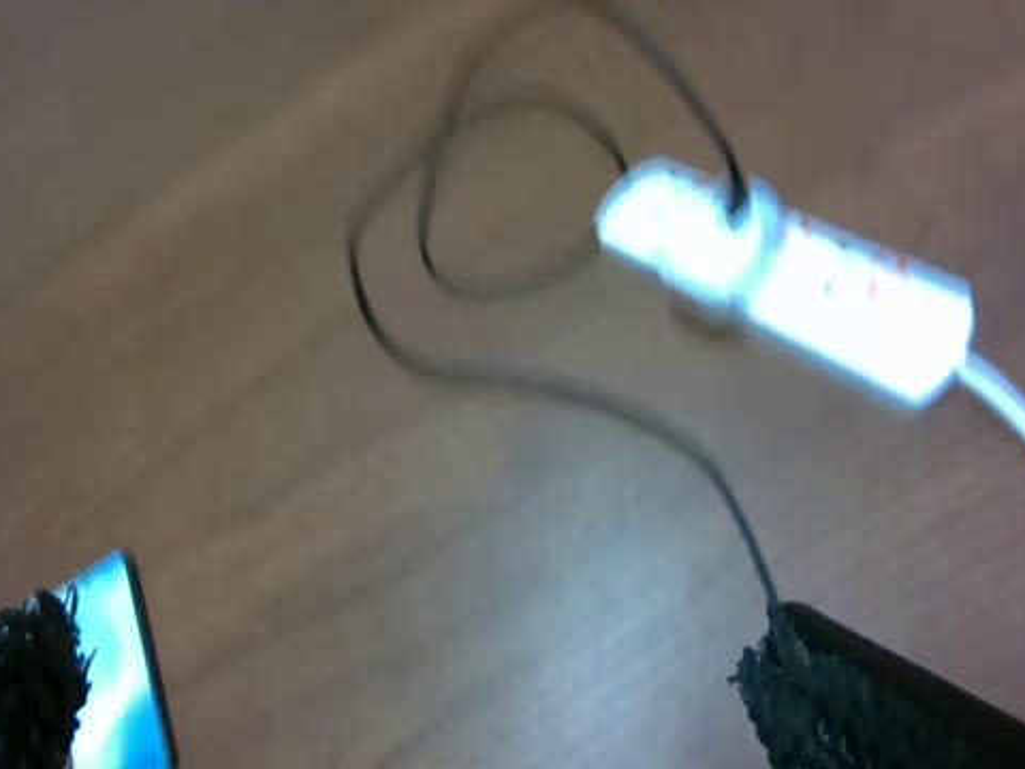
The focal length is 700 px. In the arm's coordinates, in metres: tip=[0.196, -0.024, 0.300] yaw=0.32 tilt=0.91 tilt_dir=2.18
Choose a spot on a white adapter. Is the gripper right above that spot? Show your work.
White adapter: pixel (870, 310)
Where the gripper would land: (638, 684)
Error right in the picture ≈ 0.142 m
Error up in the picture ≈ 0.181 m
Picture right, in the arm's axes = (cos(yaw), sin(yaw)) = (cos(0.32), sin(0.32)) = (0.949, 0.315)
Picture up, in the arm's axes = (-sin(yaw), cos(yaw)) = (-0.315, 0.949)
Move = error right · picture right + error up · picture up = 0.142 · (0.949, 0.315) + 0.181 · (-0.315, 0.949) = (0.078, 0.216) m
New position = tip + move = (0.196, -0.024) + (0.078, 0.216) = (0.274, 0.192) m
Distance to move = √(0.078² + 0.216²) = 0.230 m
Lined up (within 0.02 m)? 0.230 ≥ 0.02, so no
